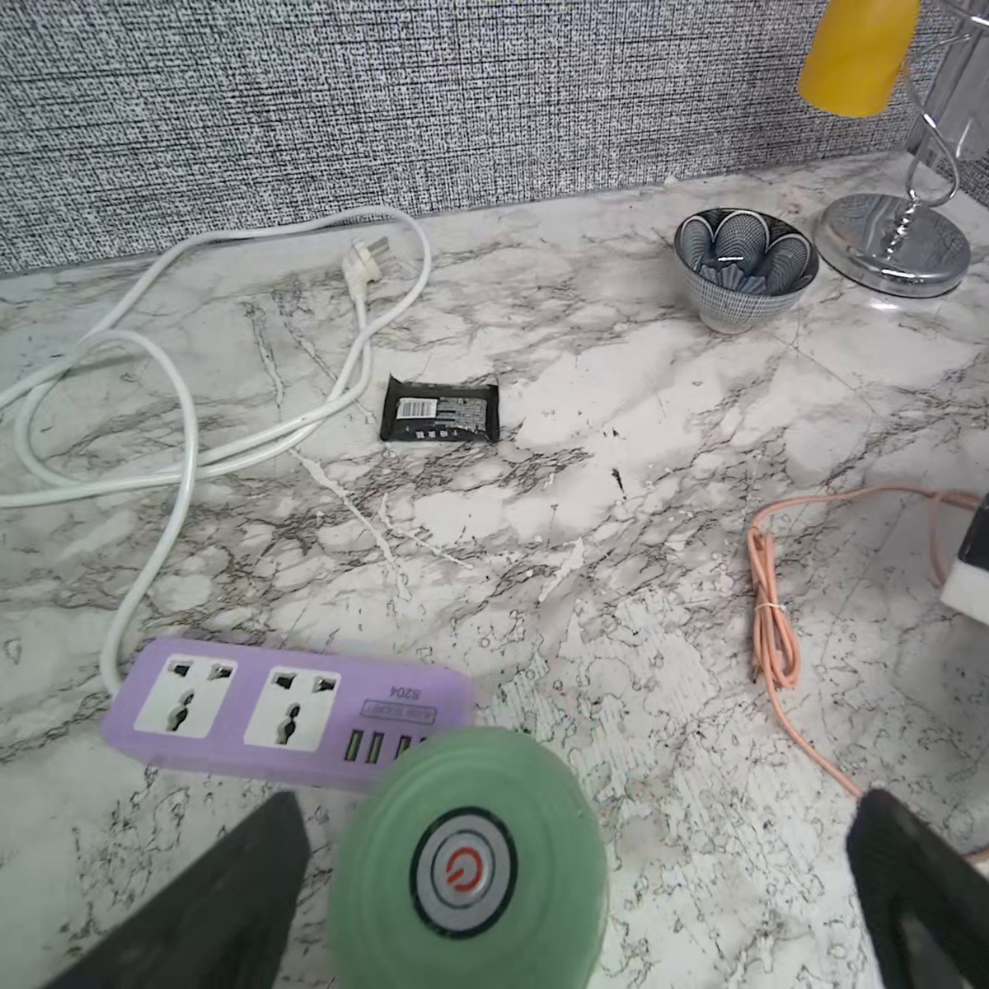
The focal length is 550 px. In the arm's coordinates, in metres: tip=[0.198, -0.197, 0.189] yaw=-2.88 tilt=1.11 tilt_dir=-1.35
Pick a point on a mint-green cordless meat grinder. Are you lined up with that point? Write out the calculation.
Mint-green cordless meat grinder: pixel (469, 864)
Going straight down, the gripper lands at: (548, 861)
Gap right in the image ≈ -0.021 m
Gap up in the image ≈ -0.002 m
Image right, in the arm's axes = (cos(yaw), sin(yaw)) = (cos(-2.88), sin(-2.88)) = (-0.966, -0.259)
Image up, in the arm's axes = (-sin(yaw), cos(yaw)) = (0.259, -0.966)
Move = gap right * image right + gap up * image up = -0.021 * (-0.966, -0.259) + (-0.002) * (0.259, -0.966) = (0.020, 0.007) m
Target = tip + move = (0.198, -0.197) + (0.020, 0.007) = (0.218, -0.190) m
Distance to move = sqrt(0.020^2 + 0.007^2) = 0.021 m
Lined up (within 0.02 m)? 0.021 >= 0.02, so no
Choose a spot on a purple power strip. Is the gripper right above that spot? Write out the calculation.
Purple power strip: pixel (274, 709)
Going straight down, the gripper lands at: (548, 861)
Gap right in the image ≈ -0.118 m
Gap up in the image ≈ 0.061 m
Image right, in the arm's axes = (cos(yaw), sin(yaw)) = (cos(-2.88), sin(-2.88)) = (-0.966, -0.259)
Image up, in the arm's axes = (-sin(yaw), cos(yaw)) = (0.259, -0.966)
Move = gap right * image right + gap up * image up = -0.118 * (-0.966, -0.259) + 0.061 * (0.259, -0.966) = (0.130, -0.028) m
Target = tip + move = (0.198, -0.197) + (0.130, -0.028) = (0.328, -0.225) m
Distance to move = sqrt(0.130^2 + (-0.028)^2) = 0.133 m
Lined up (within 0.02 m)? 0.133 >= 0.02, so no
